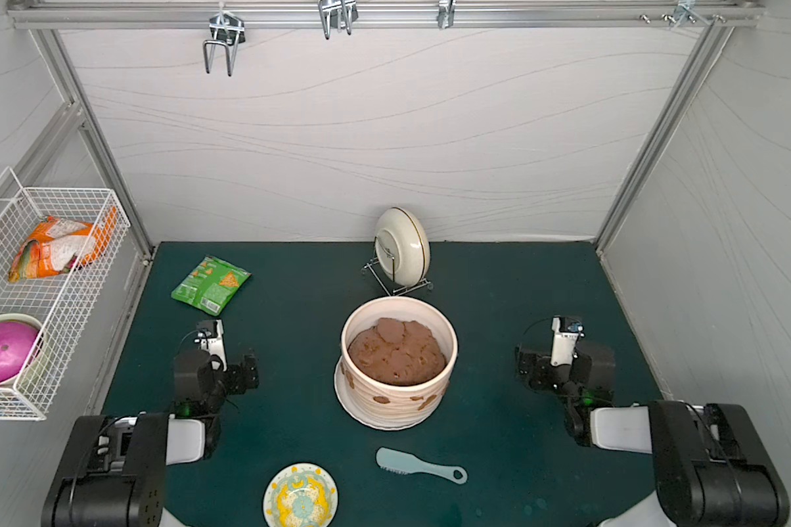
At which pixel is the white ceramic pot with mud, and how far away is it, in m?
(397, 363), 0.890 m
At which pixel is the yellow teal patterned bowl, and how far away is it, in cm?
(299, 498), 83.1 cm
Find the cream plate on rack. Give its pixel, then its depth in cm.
(402, 250), 101.2 cm
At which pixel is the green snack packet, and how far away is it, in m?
(211, 285), 1.115 m
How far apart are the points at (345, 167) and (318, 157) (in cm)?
6.6
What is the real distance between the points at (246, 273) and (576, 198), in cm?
82.1
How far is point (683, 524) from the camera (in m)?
0.470
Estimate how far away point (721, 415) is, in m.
0.535
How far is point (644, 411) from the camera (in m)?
0.585
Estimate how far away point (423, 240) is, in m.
0.998
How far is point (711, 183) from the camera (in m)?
0.903
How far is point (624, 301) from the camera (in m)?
1.195
